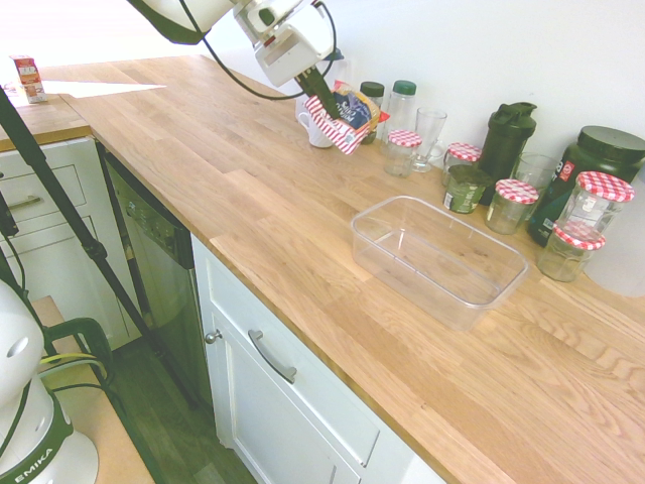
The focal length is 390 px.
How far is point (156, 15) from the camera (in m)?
0.510
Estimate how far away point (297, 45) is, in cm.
60.9
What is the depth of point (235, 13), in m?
0.617
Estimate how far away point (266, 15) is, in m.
0.583
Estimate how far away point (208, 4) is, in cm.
52.7
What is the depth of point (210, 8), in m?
0.532
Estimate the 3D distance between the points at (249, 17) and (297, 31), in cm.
9.2
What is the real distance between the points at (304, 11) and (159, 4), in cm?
19.9
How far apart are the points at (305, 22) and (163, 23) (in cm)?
19.5
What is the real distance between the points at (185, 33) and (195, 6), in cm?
3.9
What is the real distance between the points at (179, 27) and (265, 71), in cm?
22.2
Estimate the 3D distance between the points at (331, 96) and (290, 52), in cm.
10.1
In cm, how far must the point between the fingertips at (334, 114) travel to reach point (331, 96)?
3.3
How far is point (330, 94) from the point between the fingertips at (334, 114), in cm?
3.7
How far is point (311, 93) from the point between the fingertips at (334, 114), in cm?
5.4
